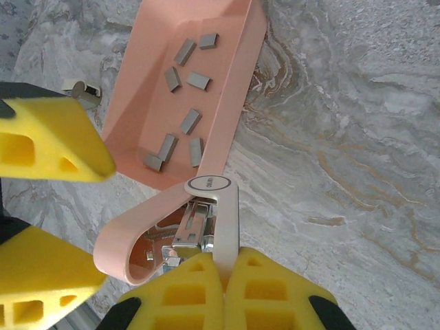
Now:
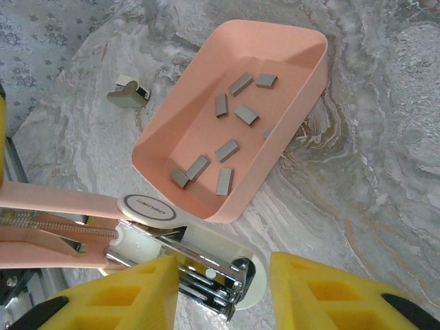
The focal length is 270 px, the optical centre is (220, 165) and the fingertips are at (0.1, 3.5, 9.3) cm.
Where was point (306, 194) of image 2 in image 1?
[276, 138]
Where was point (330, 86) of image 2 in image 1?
[271, 28]
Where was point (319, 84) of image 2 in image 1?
[258, 29]
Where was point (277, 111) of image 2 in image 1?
[225, 67]
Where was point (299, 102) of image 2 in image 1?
[242, 50]
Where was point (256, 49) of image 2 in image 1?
[190, 12]
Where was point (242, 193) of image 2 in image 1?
[213, 157]
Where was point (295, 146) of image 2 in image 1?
[254, 97]
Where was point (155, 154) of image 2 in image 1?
[123, 147]
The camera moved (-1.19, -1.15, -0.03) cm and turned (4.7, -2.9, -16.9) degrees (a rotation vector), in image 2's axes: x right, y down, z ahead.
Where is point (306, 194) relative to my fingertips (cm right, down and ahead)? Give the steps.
Same point in image 1: (276, 138)
Lens distortion: small
Corrected for the turn = (276, 138) rotated by (-4.7, 2.9, 16.9) degrees = (292, 179)
Disparity in y = 179 - 194 = -15 px
Pixels from centre = 179 - 165 = 14 px
Depth = (focal length * move down - pixels from centre * move ahead) / disparity = (270 * (-1.15) - 14 * (-0.03)) / (-15) = (-310.5 - (-0.42)) / (-15) = -310.08 / (-15) = 20.7 cm
Right of the camera = (x - centre x) * depth / focal length = (306 - 220) * 20.7 / 270 = 6.6 cm
Down from the camera = (y - centre y) * depth / focal length = (194 - 165) * 20.7 / 270 = 2.2 cm
From the fingertips = (right, down, depth) - fingertips = (6.6, 2.2, 20.7) - (0.1, 3.5, 9.3) = (6.5, -1.3, 11.4) cm
Between the fingers? no
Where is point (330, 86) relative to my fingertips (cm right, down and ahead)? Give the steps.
Same point in image 1: (271, 28)
Lens distortion: small
Corrected for the turn = (271, 28) rotated by (-4.7, 2.9, 16.9) degrees = (317, 75)
Disparity in x = 317 - 330 = -13 px
Pixels from centre = 317 - 220 = 97 px
Depth = (focal length * move right - pixels from centre * move ahead) / disparity = (270 * (-1.19) - 97 * (-0.03)) / (-13) = (-321.3 - (-2.91)) / (-13) = -318.39 / (-13) = 24.5 cm
Right of the camera = (x - centre x) * depth / focal length = (330 - 220) * 24.5 / 270 = 10.0 cm
Down from the camera = (y - centre y) * depth / focal length = (86 - 165) * 24.5 / 270 = -7.2 cm
From the fingertips = (right, down, depth) - fingertips = (10.0, -7.2, 24.5) - (0.1, 3.5, 9.3) = (9.9, -10.7, 15.2) cm
Between the fingers? no
